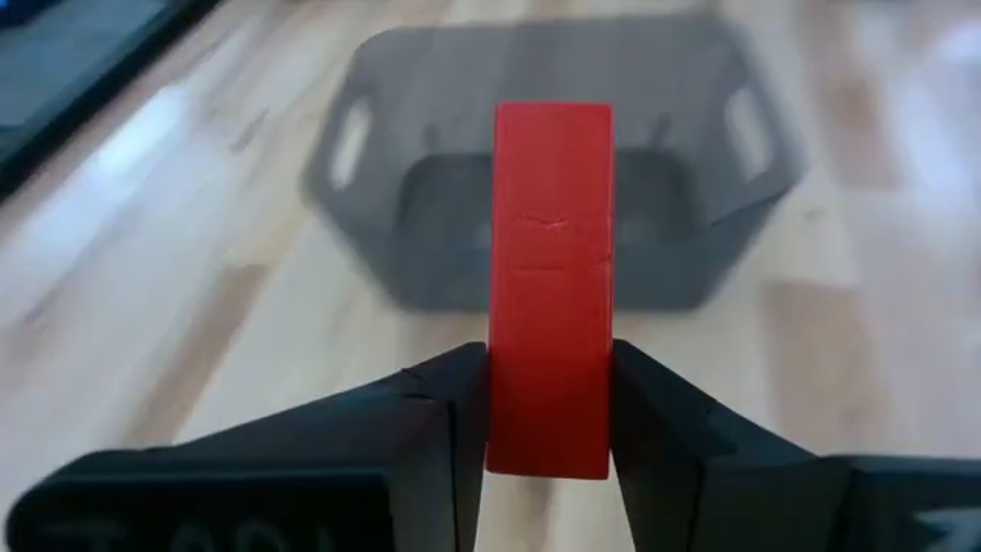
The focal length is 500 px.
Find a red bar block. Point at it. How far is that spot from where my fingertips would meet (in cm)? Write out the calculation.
Where the fingertips would meet: pixel (541, 368), depth ≈ 11.0 cm
Red bar block: pixel (554, 143), depth ≈ 10.1 cm
Ahead = object depth − fingertip depth = 10.1 − 11.0 = -0.9 cm
Right of the fingertips ≈ 0.2 cm
Down from the fingertips ≈ -4.7 cm
Total distance = √(ahead² + right² + down²) = √((-0.9)² + 0.2² + (-4.7)²) = 4.8 cm
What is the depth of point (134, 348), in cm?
26.1
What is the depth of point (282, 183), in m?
0.331
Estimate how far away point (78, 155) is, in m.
0.368
